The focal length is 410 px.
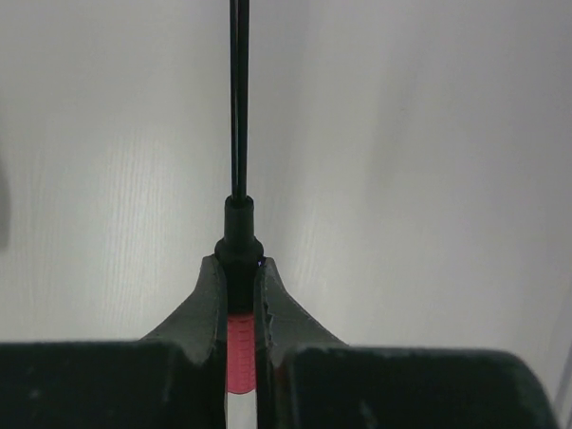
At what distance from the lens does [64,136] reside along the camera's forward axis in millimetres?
354

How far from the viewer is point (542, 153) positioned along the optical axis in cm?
36.7

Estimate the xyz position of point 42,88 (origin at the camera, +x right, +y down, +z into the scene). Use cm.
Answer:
(-21.6, -11.2, 34.5)

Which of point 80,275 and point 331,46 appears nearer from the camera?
point 331,46

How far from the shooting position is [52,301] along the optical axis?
38.7 cm

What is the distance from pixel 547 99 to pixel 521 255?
0.135 meters

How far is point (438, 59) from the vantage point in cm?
34.9

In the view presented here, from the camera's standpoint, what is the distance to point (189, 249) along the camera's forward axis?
1.242 feet

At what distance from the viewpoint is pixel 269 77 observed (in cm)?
34.8

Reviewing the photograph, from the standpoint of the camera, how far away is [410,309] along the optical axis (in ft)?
1.297

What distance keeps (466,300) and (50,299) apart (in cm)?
40.1

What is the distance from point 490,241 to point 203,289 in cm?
34.3

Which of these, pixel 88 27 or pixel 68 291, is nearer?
pixel 88 27

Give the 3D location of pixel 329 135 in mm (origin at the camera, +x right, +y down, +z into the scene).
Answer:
(37, -68, 360)

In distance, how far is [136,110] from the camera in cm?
35.1

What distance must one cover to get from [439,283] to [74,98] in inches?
14.57

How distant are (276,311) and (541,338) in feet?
1.329

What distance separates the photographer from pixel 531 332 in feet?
1.322

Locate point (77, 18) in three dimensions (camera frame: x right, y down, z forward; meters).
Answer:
(-0.177, -0.166, 0.333)

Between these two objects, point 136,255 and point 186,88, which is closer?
point 186,88
